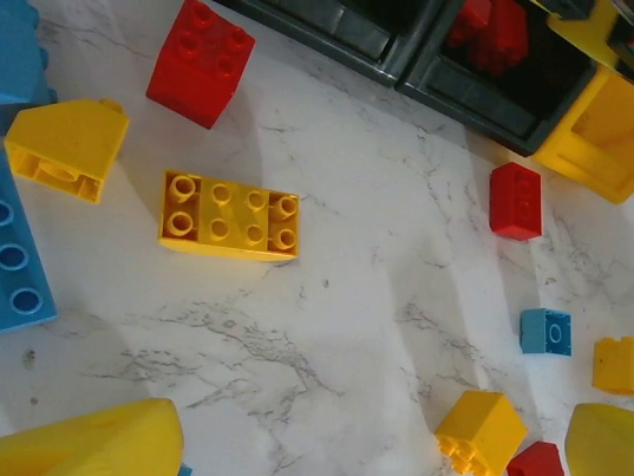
**Would panning the wrist camera slightly left bring the long blue brick seen at column 11, row 254 nearer the image centre?**
yes

**In OpenGL-style texture coordinates with v = 0 at the bottom of the image, which has the smaller v, the long blue brick seen at column 11, row 254 or the yellow wedge seen at column 66, row 148?**
the long blue brick

**Looking at this photo's reflection in a mirror, which side of the picture is the long blue brick seen at column 11, row 254 on, left or right?**
right

**For a grab at the centre of this view, which way should the robot correct to get the yellow wedge seen at column 66, row 148, left or right?**
left

**Once the image is turned upside down by a half-turn rotation, is the yellow wedge seen at column 66, row 148 on the right or left of the long yellow brick seen at column 229, row 215?**
right

